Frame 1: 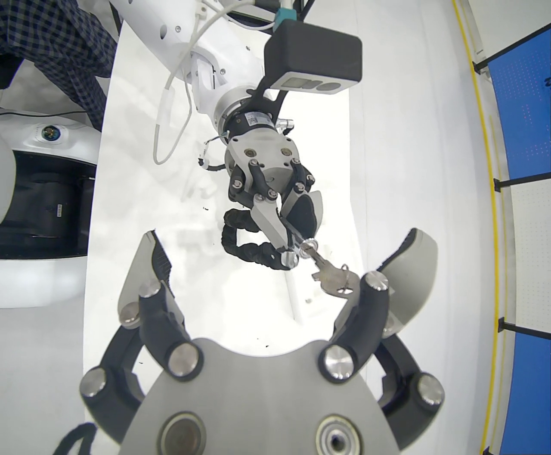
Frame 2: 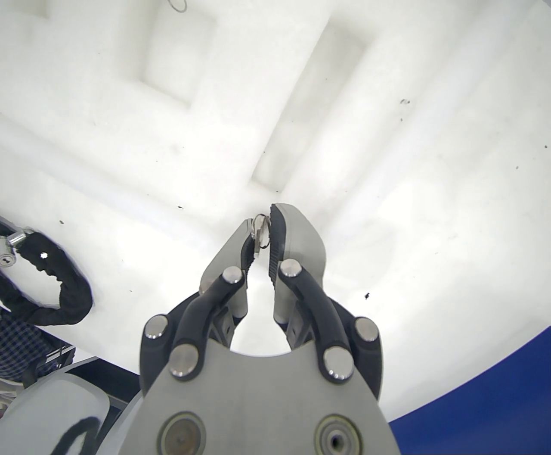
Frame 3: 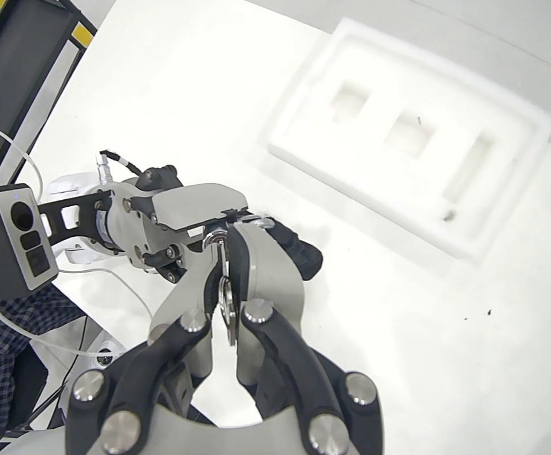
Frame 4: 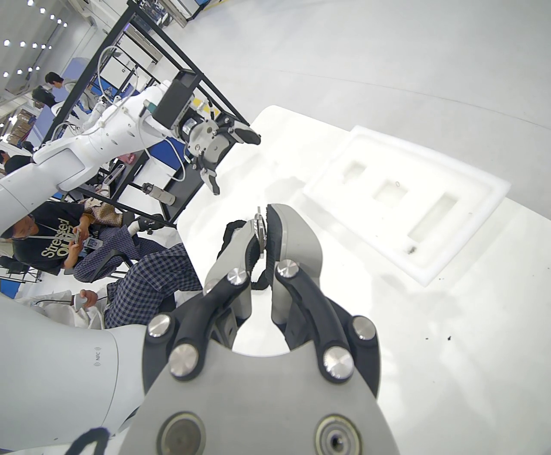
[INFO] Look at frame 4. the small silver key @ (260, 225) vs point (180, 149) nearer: the small silver key @ (260, 225)
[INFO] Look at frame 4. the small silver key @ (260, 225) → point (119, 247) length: 1425mm
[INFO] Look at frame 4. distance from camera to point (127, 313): 808mm
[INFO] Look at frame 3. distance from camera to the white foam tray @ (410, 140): 388mm
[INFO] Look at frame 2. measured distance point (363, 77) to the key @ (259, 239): 101mm
